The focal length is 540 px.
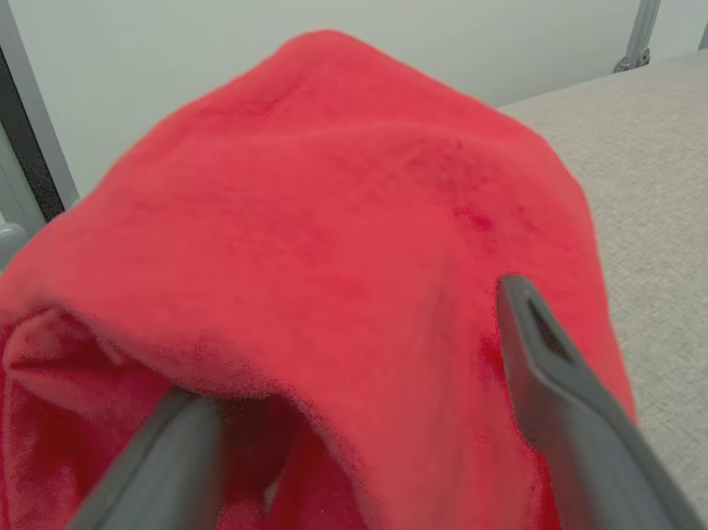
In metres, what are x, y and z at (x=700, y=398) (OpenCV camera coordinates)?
(0.157, 0.060, 0.227)

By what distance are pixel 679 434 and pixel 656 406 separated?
1.5cm

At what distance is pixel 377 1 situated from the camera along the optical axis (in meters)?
0.672

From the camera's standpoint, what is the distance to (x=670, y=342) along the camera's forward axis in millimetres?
252

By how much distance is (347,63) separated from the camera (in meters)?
0.134

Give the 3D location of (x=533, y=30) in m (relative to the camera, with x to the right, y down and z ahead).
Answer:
(0.299, -0.393, 0.860)

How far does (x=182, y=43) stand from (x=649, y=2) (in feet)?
2.982

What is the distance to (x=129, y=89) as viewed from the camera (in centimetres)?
57.3

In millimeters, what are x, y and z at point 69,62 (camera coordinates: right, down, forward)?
(-275, -197, 527)

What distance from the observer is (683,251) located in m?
0.307

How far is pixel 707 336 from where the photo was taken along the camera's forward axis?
0.835 feet

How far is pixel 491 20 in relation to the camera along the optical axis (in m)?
0.794

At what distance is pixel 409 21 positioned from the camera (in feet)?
2.347

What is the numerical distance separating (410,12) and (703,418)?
0.642 meters

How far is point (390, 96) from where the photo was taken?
0.441ft

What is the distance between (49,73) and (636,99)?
58.0cm

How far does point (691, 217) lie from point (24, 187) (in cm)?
61.4
